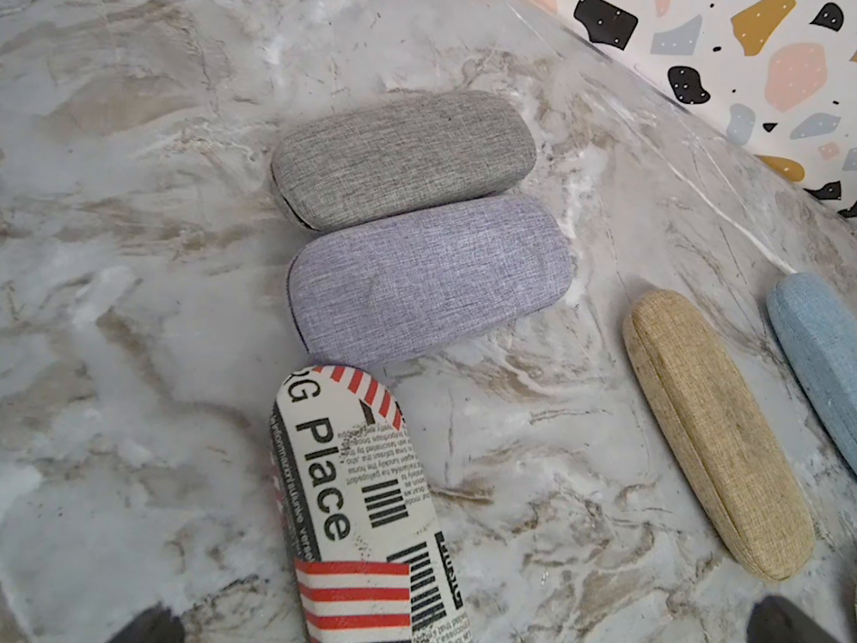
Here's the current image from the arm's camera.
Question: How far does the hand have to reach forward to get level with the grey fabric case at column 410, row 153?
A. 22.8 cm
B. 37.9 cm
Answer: A.

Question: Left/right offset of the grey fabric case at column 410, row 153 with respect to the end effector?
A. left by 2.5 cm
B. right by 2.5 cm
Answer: A.

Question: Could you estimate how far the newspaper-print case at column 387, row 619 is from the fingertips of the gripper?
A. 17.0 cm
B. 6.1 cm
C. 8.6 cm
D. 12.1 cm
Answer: D.

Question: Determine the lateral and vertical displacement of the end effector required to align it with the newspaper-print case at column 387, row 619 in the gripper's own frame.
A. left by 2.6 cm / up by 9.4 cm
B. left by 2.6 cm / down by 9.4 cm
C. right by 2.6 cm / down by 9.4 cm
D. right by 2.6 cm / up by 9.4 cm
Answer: B.

